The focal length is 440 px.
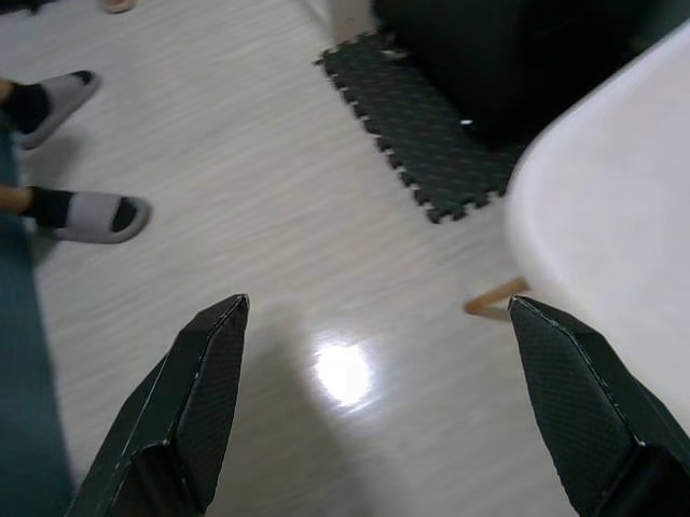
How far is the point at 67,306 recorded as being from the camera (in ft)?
2.981

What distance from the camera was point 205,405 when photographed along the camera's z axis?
0.075 metres

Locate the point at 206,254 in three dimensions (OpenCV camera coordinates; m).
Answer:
(-0.280, 0.004, 0.885)

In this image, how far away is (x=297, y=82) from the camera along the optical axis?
1041 mm

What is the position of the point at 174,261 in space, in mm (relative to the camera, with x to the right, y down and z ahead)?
(-350, 17, 895)

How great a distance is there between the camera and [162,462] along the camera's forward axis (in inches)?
2.54

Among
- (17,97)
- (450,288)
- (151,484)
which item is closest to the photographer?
(151,484)

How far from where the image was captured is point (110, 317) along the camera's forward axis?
885 mm

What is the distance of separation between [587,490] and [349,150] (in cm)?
88.8

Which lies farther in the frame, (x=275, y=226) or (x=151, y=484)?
(x=275, y=226)

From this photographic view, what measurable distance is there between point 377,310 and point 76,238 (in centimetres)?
66.5

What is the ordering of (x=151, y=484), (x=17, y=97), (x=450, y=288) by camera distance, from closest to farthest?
(x=151, y=484) < (x=450, y=288) < (x=17, y=97)

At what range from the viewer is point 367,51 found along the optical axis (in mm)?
1000

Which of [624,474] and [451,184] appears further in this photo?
[451,184]

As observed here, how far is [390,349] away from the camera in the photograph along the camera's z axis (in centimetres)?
74.0

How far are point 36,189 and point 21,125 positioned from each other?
0.868 feet

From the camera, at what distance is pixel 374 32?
1000mm

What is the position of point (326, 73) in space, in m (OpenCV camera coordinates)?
(-0.043, -0.422, 1.026)

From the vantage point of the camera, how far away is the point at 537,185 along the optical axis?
16.31 inches

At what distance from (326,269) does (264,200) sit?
21.0 centimetres

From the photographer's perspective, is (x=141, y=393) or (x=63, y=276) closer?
(x=141, y=393)

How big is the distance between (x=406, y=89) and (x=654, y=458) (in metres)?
0.959

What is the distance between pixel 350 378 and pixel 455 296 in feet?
0.761
